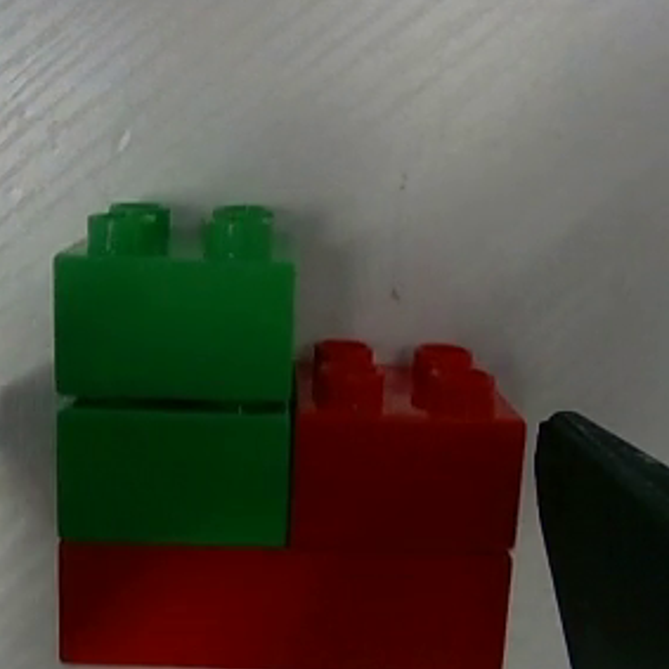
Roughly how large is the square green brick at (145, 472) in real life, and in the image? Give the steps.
True span: about 3.1 cm
Endpoints: (58, 470), (287, 477)
Apparent span = sqrt((287 - 58)^2 + (477 - 470)^2) = 229 px
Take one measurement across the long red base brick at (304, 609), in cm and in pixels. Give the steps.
True span: about 6.3 cm
Endpoints: (60, 603), (507, 615)
Apparent span = sqrt((507 - 60)^2 + (615 - 603)^2) = 447 px
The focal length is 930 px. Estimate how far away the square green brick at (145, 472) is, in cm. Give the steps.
Depth = focal length * true span / apparent span = 930 * 3.1 / 229 = 12.6 cm
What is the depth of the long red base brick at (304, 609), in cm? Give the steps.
Depth = focal length * true span / apparent span = 930 * 6.3 / 447 = 13.1 cm
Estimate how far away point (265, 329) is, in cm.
12.1
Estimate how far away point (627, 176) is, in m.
0.15
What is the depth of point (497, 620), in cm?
13.0
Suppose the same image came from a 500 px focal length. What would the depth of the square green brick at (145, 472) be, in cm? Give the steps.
Depth = focal length * true span / apparent span = 500 * 3.1 / 229 = 6.8 cm
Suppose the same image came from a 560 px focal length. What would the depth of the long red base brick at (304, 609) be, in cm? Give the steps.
Depth = focal length * true span / apparent span = 560 * 6.3 / 447 = 7.9 cm
